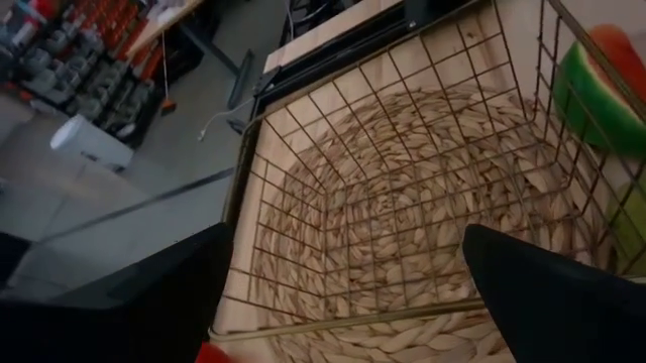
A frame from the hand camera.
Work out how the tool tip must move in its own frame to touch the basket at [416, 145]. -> 9.3cm right / 3.0cm down / 26.8cm forward
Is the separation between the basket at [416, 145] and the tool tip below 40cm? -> Yes
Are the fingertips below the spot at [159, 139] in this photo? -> Yes
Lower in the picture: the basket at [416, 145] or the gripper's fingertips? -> The gripper's fingertips
